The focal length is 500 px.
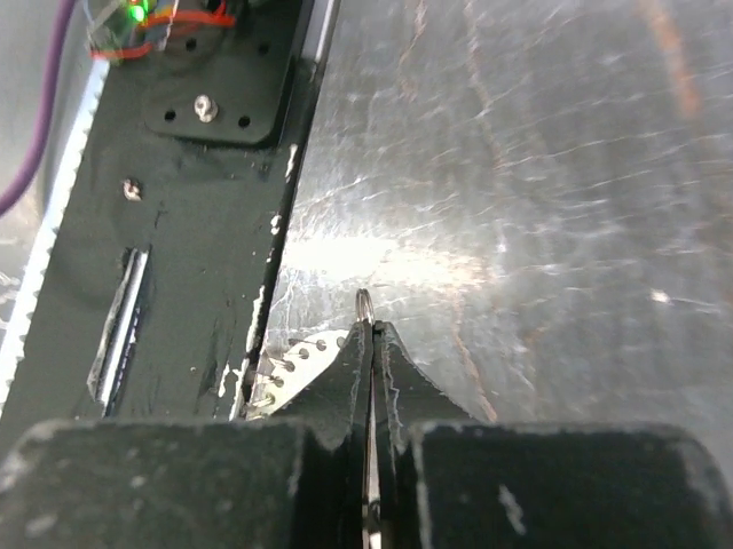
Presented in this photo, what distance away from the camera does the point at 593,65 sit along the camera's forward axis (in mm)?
218

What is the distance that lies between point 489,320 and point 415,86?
0.379 feet

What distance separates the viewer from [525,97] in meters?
0.221

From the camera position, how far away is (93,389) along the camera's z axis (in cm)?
22.7

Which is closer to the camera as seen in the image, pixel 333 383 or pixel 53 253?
pixel 333 383

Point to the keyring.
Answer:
(363, 302)

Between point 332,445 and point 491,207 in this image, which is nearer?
point 332,445

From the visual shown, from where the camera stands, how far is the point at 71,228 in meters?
0.248

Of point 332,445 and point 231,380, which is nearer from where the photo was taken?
point 332,445

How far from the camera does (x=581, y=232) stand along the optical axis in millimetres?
203

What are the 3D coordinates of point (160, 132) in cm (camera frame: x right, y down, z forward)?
(-10.1, -7.0, 24.5)

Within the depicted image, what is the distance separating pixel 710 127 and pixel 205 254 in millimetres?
227

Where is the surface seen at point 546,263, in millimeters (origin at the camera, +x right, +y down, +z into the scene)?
(75, -4, 203)

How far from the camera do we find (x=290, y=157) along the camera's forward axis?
0.776 feet

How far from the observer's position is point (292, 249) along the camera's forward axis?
0.227 meters

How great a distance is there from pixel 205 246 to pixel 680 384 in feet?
0.684

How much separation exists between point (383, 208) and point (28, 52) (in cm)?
22.8

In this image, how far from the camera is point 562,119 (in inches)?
8.47
